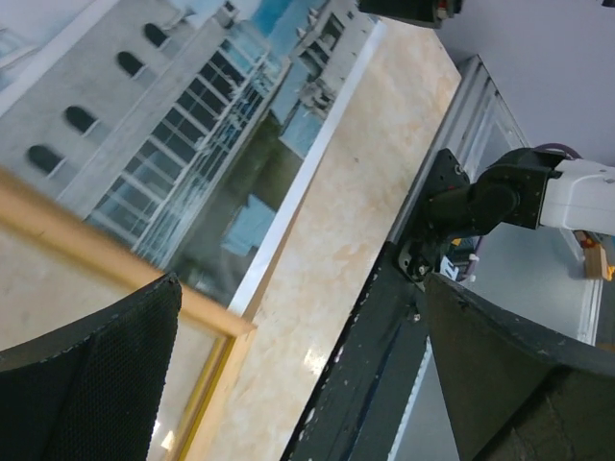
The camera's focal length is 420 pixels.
Estimate the depth separation of the spot at pixel (419, 186) relative to the spot at pixel (211, 373). (in cm) Round it. Digits only.
21

Can you tell how far the spot at pixel (572, 202) is from the camera, in cm? Round it. Digits only.
39

Say whether the spot at pixel (275, 275) sits closer to the lens than the spot at pixel (34, 355) does. True or false?
false

How far into the scene is the spot at pixel (196, 350), counting from the camera, in cm? Round it. Digits only.
31

